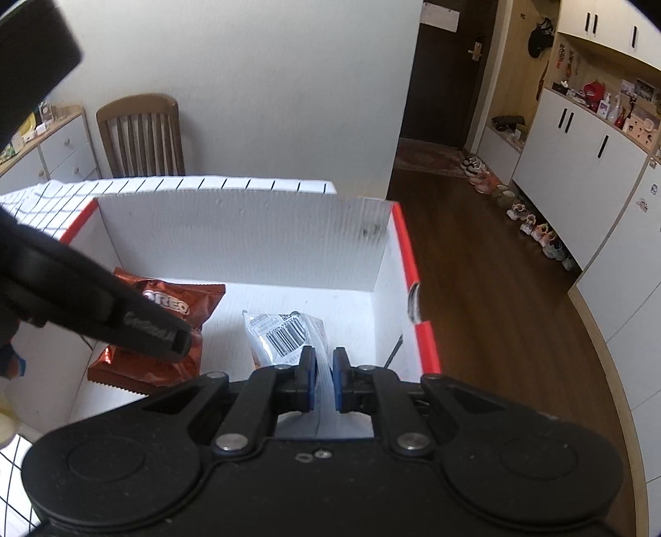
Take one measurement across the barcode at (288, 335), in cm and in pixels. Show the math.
Real size: about 2.1 cm
Opposite edges: (273, 346), (303, 326)
Apparent size = sqrt((303 - 273)^2 + (346 - 326)^2) = 36 px
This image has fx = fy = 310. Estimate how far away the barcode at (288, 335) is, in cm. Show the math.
Depth = focal length * real size / apparent size = 310 * 2.1 / 36 = 18.1 cm
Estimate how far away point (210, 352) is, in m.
0.250
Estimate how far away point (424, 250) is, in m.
1.558
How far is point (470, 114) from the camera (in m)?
2.303
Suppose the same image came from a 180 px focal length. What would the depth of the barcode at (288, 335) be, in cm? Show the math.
Depth = focal length * real size / apparent size = 180 * 2.1 / 36 = 10.5 cm
